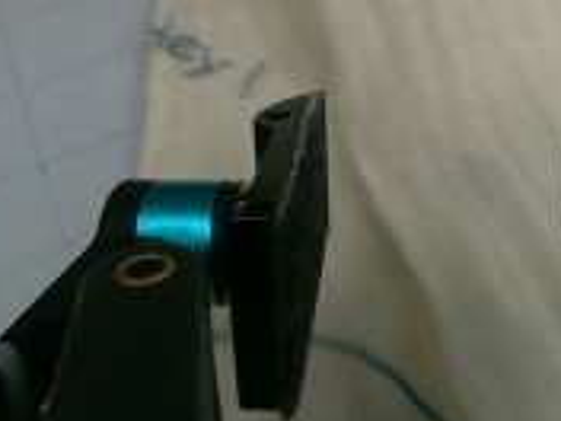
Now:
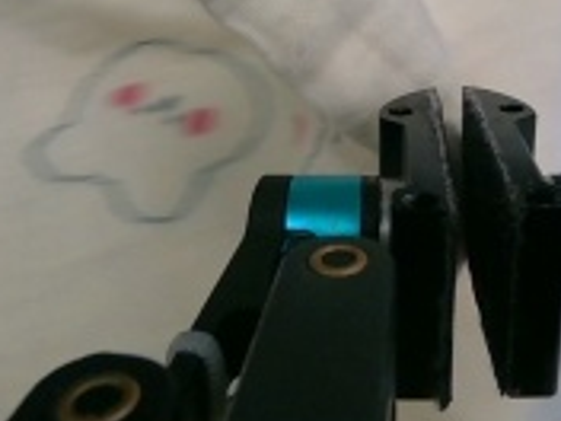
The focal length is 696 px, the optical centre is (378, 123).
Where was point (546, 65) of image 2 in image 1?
out of view
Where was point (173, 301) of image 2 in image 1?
out of view
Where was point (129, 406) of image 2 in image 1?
on the gripper
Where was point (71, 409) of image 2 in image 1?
on the gripper
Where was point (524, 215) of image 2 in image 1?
on the gripper
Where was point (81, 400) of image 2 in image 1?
on the gripper
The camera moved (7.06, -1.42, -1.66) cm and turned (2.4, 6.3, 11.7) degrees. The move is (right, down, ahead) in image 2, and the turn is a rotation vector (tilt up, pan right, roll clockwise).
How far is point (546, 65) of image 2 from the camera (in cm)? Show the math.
Match in image 1: out of view, so can't triangulate
Depth ~ 18.6 cm
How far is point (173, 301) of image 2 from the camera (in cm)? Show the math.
Match in image 1: out of view, so can't triangulate
Depth ~ 14.8 cm
